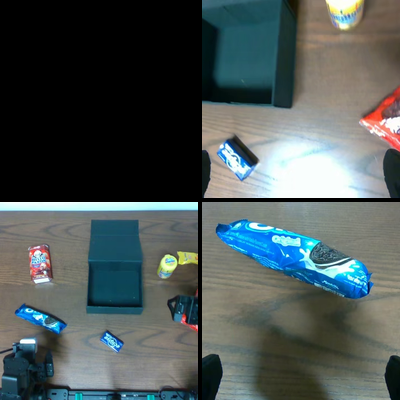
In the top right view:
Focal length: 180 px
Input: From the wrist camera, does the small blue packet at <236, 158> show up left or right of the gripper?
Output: left
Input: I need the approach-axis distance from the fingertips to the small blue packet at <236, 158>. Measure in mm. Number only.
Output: 189
